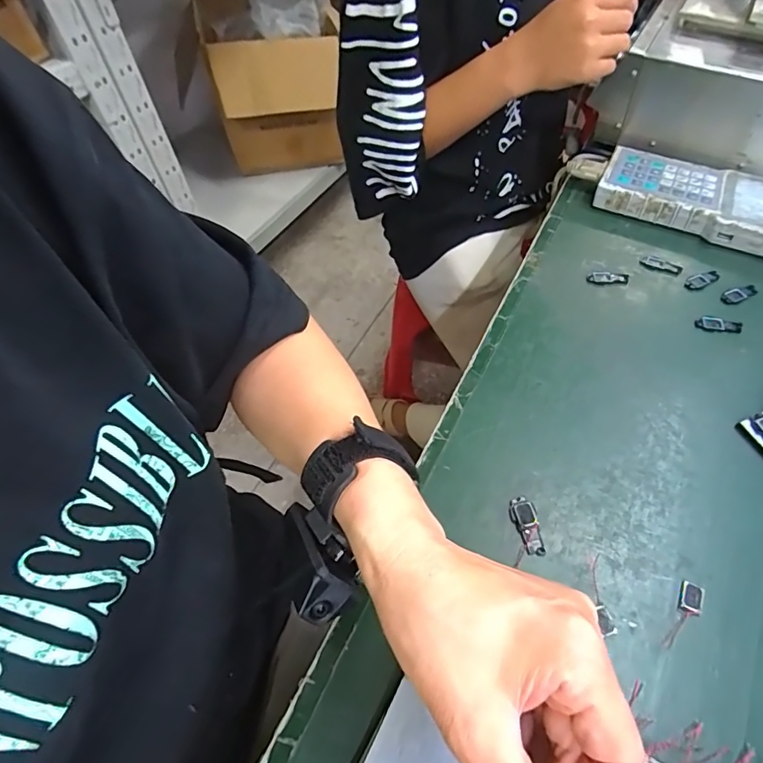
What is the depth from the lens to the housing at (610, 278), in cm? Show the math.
Opposite edges: (586, 276), (628, 281)
True size across the view ≈ 4.1 cm
Size in the image = √((628 − 586)² + (281 − 276)²) = 42 px
Focal length ≈ 480 px
Depth = focal length × true size / size in the image = 480 × 4.1 / 42 = 46.9 cm
